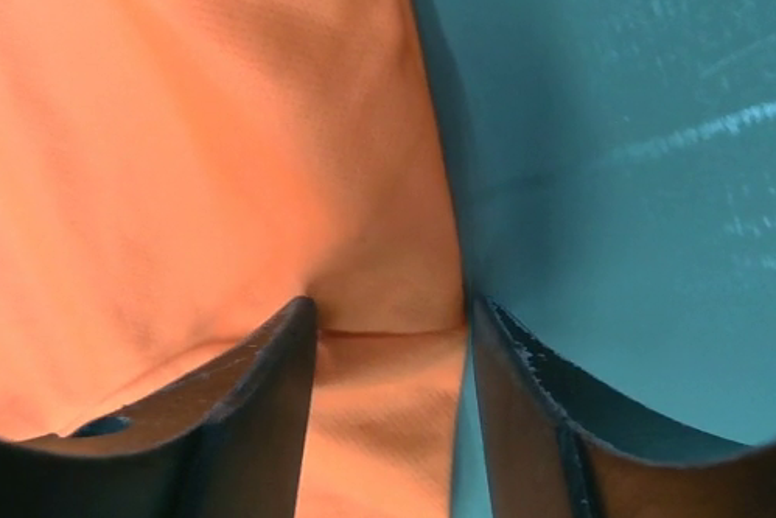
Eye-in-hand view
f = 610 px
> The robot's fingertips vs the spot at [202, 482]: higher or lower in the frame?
higher
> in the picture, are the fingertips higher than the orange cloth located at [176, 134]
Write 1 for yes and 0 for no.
0
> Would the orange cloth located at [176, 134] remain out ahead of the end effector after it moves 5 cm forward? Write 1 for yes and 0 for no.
0
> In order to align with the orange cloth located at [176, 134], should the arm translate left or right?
left
